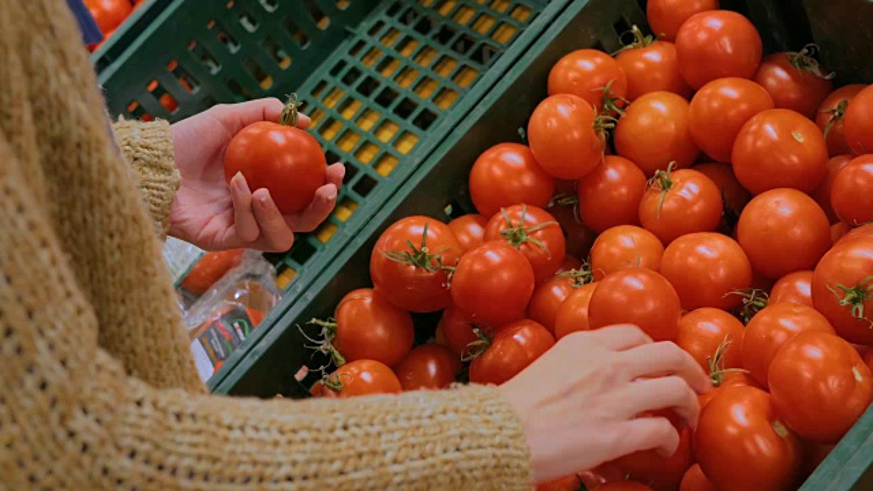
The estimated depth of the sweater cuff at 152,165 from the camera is 1.005 metres.
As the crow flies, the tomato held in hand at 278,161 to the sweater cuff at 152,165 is 0.106 metres.
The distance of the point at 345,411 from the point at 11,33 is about 0.243 metres.
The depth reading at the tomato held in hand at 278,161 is 1.074 metres.
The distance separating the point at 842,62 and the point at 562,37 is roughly 0.209 metres.
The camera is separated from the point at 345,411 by 0.731 metres.
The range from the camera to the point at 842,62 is 1.062 metres.
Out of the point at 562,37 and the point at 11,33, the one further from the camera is the point at 562,37.
